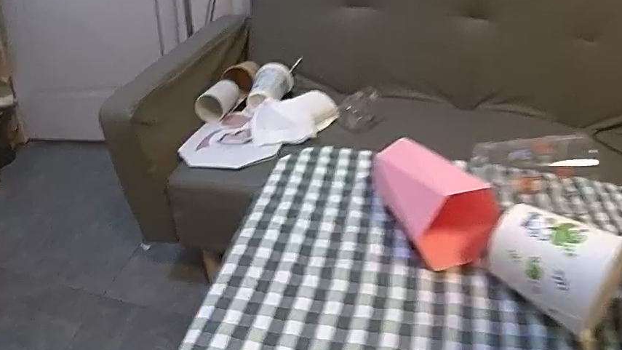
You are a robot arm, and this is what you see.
Prompt: The grey sofa @ (x=441, y=28) — depth? Measure in centimeters.
Response: 98.2

Prompt: narrower than 4 cm, the pink hexagonal cup? (Y/N)
Response: N

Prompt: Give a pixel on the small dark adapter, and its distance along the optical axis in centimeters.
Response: small dark adapter not visible

